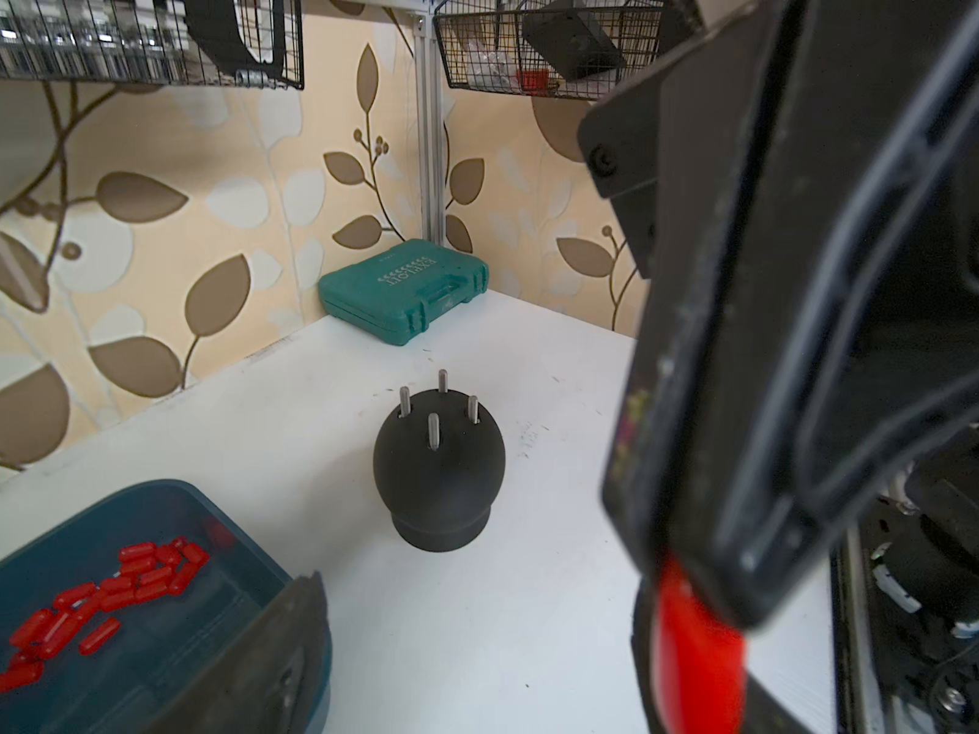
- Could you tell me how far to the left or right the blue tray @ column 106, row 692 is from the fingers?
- left 25.4 cm
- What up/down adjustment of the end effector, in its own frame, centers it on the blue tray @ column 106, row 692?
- down 22.4 cm
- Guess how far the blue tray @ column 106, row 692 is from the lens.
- approx. 27.8 cm
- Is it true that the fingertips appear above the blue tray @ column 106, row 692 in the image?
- yes
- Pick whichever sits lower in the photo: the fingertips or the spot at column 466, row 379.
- the fingertips
